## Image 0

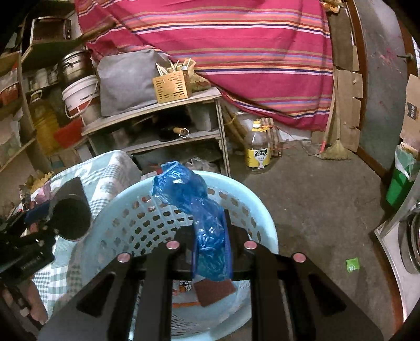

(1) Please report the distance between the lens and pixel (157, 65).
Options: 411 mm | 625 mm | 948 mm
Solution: 625 mm
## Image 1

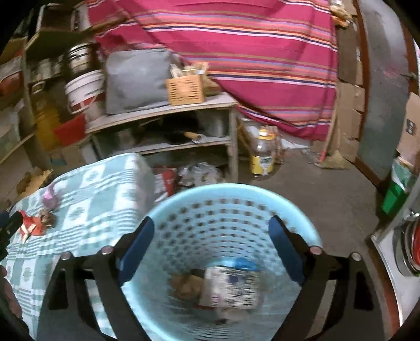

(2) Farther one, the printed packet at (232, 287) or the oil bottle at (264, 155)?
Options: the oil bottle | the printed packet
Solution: the oil bottle
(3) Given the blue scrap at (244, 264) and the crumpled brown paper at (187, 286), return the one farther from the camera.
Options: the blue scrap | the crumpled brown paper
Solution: the blue scrap
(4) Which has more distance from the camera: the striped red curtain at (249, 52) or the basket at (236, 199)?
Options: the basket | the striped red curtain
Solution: the striped red curtain
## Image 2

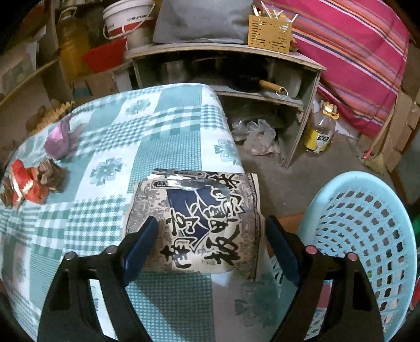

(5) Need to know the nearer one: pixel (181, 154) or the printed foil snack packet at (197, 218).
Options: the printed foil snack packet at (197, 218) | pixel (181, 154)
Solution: the printed foil snack packet at (197, 218)
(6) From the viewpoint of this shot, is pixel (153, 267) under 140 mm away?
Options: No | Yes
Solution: Yes
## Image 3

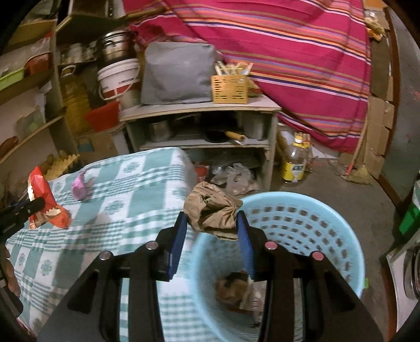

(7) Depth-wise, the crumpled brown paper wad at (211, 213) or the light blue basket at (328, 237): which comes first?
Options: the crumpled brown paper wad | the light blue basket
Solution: the crumpled brown paper wad
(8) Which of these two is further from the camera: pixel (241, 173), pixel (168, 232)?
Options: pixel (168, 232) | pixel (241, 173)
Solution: pixel (241, 173)
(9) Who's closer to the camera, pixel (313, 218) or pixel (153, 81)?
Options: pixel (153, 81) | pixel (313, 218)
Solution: pixel (313, 218)
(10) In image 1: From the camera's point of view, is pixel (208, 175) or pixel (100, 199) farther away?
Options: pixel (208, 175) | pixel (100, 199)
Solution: pixel (208, 175)
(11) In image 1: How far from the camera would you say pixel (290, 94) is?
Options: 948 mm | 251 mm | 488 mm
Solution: 948 mm
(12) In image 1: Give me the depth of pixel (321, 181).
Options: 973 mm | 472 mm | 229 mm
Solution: 973 mm
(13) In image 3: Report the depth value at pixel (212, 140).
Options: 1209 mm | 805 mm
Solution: 805 mm
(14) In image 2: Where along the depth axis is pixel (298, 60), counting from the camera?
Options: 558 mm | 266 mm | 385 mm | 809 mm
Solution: 385 mm
